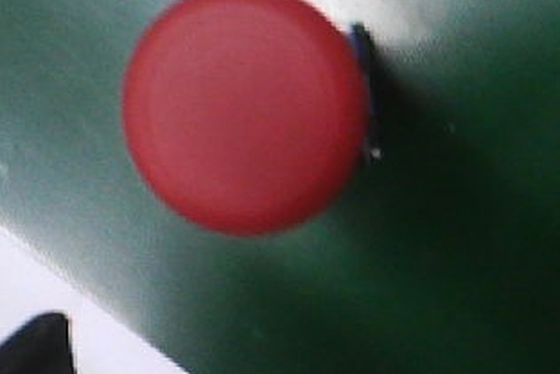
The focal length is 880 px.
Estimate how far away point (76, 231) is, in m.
0.21
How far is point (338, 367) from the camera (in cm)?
20.8
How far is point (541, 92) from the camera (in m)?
0.20
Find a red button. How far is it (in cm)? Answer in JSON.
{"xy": [243, 96], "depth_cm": 9.6}
